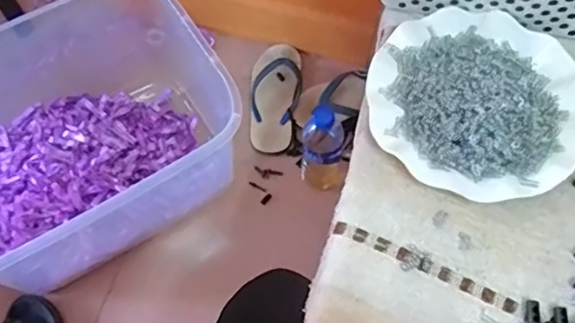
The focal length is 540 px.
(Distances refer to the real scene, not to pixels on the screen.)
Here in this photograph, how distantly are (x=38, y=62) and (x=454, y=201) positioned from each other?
89.8cm

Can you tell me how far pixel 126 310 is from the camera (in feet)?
2.908

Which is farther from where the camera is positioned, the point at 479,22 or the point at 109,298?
the point at 109,298

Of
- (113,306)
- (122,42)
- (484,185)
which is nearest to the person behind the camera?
(484,185)

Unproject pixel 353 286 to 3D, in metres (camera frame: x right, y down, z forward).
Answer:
(0.050, 0.095, 0.414)

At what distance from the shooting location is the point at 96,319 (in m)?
0.873

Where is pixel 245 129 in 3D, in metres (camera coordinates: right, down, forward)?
(-0.078, -0.059, 1.007)

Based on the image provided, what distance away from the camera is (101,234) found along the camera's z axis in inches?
33.69

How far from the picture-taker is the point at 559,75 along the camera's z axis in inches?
18.79

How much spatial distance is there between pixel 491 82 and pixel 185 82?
71.7 cm

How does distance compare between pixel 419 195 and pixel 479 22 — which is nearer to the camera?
pixel 419 195

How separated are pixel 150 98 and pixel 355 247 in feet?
2.313

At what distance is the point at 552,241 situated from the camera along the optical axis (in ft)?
1.410

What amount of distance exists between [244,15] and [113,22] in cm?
27.3

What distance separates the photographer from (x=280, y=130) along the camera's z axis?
1.007 meters

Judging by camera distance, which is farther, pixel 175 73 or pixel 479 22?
pixel 175 73

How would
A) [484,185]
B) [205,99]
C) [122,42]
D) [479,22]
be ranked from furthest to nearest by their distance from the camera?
[122,42] → [205,99] → [479,22] → [484,185]

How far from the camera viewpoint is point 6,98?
1.032 meters

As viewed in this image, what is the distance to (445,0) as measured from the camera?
49.5 cm

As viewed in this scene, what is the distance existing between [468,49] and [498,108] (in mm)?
75

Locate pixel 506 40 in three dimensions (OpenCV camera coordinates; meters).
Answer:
(0.201, -0.111, 0.496)

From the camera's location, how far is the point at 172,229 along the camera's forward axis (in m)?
0.933

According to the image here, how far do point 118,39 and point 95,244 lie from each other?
0.471 metres
